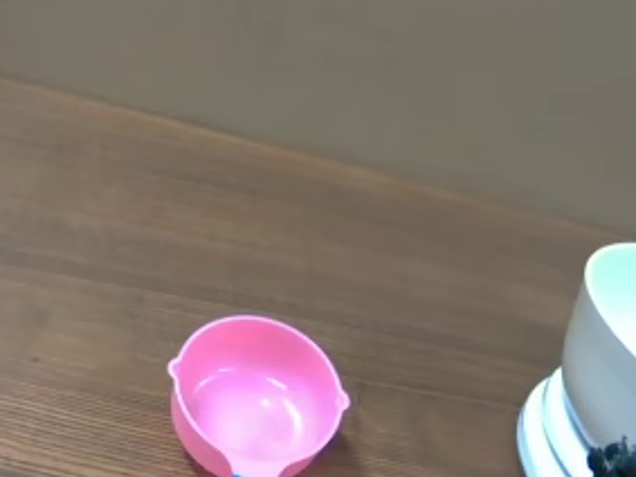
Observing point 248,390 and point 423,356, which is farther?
point 423,356

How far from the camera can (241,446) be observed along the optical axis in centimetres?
31.5

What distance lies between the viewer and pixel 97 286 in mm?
391

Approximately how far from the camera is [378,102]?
61.1cm

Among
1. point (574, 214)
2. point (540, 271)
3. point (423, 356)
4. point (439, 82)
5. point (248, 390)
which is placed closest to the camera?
point (248, 390)

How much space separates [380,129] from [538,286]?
0.610 feet

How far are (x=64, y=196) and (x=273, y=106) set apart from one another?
21.5 centimetres

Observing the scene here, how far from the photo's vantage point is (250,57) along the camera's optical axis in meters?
0.590

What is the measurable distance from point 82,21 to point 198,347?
0.365 m

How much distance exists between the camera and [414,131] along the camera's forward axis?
625 millimetres

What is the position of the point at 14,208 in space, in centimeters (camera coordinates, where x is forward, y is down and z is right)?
(43.0, -1.8, -18.4)

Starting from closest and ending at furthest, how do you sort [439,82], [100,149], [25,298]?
[25,298] < [100,149] < [439,82]

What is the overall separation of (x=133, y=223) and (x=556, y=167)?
37.8 cm

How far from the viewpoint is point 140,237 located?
44.3 centimetres

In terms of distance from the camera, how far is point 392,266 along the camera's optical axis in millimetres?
505

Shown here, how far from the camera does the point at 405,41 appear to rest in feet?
1.923

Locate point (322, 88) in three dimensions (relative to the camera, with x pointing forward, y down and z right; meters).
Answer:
(0.605, -0.124, 0.003)

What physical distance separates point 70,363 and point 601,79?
0.475 m

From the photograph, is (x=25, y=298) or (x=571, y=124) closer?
(x=25, y=298)

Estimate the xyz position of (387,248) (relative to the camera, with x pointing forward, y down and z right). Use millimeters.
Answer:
(526, 7, 49)

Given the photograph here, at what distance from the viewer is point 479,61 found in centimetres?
59.5

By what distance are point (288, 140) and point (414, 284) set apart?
0.198 m

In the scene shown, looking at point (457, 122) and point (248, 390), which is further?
point (457, 122)
